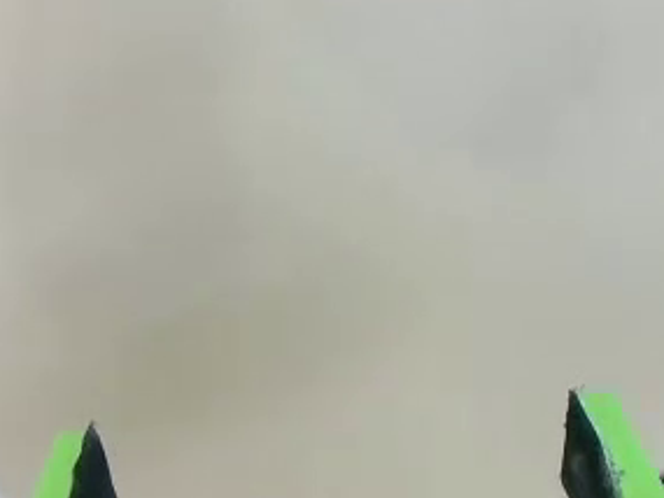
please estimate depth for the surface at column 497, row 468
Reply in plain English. The surface at column 497, row 468 lies at roughly 351 mm from the camera.
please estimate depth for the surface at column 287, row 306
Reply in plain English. The surface at column 287, row 306 lies at roughly 322 mm from the camera.
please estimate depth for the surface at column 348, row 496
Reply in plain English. The surface at column 348, row 496 lies at roughly 347 mm from the camera.
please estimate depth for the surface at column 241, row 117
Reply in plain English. The surface at column 241, row 117 lies at roughly 301 mm from the camera.
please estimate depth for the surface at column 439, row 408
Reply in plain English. The surface at column 439, row 408 lies at roughly 340 mm from the camera.
